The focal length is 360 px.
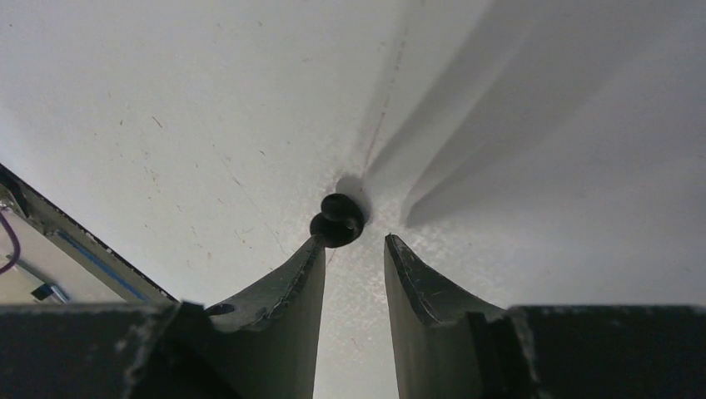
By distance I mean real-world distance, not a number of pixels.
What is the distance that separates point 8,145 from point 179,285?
0.691 feet

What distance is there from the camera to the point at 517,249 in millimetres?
131

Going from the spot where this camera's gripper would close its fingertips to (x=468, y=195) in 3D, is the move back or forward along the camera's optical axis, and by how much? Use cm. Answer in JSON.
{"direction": "back", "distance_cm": 2.2}

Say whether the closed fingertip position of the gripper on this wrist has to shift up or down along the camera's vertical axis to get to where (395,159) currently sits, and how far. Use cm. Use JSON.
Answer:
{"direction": "up", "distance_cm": 3.3}

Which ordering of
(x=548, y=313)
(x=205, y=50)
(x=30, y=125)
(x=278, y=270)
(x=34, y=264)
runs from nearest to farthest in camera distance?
(x=548, y=313)
(x=278, y=270)
(x=205, y=50)
(x=30, y=125)
(x=34, y=264)

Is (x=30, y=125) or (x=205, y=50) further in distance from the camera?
(x=30, y=125)

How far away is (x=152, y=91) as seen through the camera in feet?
0.593

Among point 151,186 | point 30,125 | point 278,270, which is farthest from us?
point 30,125

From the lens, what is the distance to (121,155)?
0.784 feet

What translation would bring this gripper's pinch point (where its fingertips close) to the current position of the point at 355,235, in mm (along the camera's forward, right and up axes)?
(13, 0, 1)

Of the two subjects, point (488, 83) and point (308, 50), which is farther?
point (308, 50)

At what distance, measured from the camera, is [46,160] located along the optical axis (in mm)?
313

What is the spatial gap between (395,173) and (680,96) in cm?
8.3

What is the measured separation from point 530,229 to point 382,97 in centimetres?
6.8

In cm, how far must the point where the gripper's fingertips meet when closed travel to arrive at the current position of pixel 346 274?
5.0

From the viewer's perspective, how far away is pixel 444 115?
11.4 cm

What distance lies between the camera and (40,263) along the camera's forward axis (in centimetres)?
62.1

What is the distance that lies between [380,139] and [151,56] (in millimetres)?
119

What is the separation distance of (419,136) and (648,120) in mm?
62

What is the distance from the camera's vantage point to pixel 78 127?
0.245 meters

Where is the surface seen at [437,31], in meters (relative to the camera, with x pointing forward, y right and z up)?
(0.101, 0.023, 0.048)

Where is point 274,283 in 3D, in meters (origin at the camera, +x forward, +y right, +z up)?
(0.091, -0.021, -0.021)

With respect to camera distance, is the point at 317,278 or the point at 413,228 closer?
the point at 317,278

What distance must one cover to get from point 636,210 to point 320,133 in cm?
10.8

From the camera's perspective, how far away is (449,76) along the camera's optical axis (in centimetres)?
10.6

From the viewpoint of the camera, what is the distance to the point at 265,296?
0.270 ft

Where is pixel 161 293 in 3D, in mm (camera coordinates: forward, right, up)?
(378, -207, -98)
